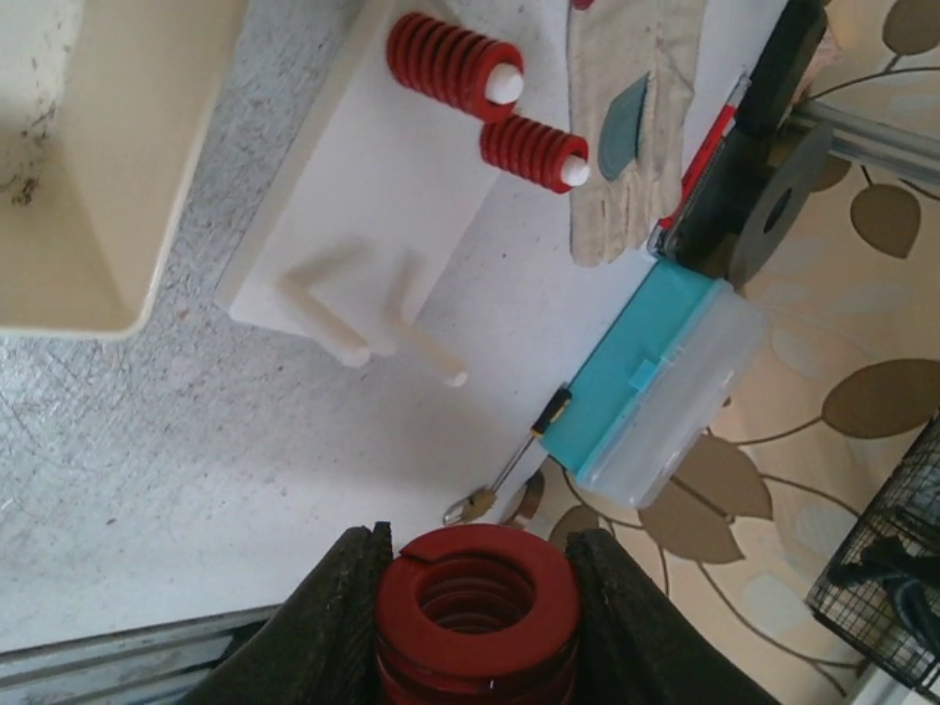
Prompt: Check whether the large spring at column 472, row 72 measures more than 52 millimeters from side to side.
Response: no

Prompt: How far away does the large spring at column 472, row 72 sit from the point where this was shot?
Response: Its depth is about 8.5 inches.

